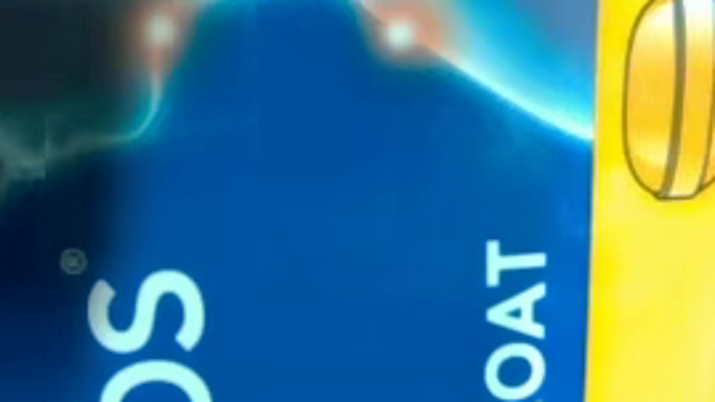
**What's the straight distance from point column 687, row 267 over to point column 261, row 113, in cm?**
3.2 centimetres

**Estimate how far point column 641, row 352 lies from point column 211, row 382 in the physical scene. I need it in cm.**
3.1 centimetres

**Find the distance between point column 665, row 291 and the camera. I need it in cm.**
6.4 centimetres

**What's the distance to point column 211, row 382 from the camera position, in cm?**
6.0 centimetres

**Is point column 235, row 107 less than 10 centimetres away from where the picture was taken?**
yes

